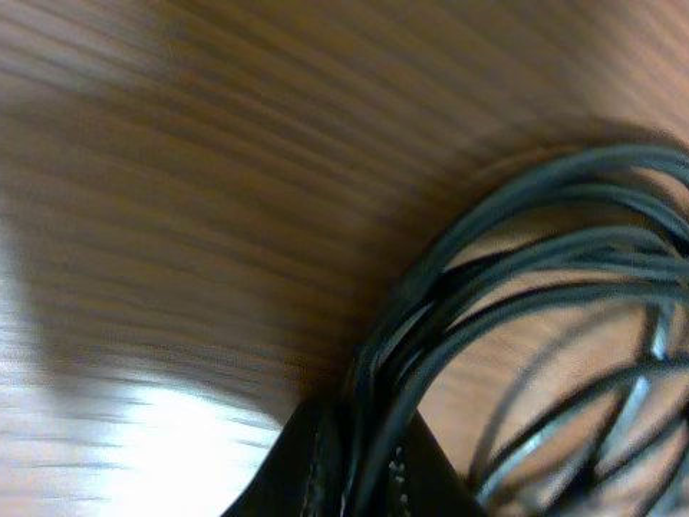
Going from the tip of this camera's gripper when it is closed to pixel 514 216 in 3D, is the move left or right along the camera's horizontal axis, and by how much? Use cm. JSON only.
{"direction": "right", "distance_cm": 3.1}

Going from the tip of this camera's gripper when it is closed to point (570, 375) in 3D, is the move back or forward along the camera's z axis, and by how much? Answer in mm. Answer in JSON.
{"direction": "forward", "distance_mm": 20}

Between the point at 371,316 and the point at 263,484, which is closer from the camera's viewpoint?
the point at 263,484

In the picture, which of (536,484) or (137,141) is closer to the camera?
(137,141)

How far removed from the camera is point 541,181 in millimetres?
85

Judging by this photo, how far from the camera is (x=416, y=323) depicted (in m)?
0.09

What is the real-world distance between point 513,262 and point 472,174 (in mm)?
19

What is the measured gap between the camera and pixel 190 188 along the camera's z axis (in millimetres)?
72

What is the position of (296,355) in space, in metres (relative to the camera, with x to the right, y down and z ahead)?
(-0.009, 0.019, 0.090)

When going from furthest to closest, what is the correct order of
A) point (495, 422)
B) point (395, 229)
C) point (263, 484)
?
point (495, 422)
point (395, 229)
point (263, 484)

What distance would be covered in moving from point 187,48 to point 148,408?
0.06m

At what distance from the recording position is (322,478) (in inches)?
2.71

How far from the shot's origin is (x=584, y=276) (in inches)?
3.98

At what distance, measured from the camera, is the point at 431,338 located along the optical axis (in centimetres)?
9.0

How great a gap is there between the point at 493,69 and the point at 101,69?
5.9 cm

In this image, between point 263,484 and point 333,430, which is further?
point 333,430

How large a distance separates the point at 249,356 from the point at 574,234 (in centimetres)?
6.8

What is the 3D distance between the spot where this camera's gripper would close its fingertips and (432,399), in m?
0.02

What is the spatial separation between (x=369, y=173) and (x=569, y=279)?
2.08 inches

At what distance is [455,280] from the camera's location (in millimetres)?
89

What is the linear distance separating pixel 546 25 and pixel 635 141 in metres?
0.03

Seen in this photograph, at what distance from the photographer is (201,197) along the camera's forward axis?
0.241ft

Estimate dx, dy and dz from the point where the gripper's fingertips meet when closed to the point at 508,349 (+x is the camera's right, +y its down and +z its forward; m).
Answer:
(0.035, -0.013, 0.009)

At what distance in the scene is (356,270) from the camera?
0.09 meters

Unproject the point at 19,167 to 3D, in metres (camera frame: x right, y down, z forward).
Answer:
(-0.045, -0.013, 0.065)

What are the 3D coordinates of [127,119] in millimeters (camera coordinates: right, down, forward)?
(-31, -19, 66)

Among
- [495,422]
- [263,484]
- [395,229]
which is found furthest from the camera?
[495,422]
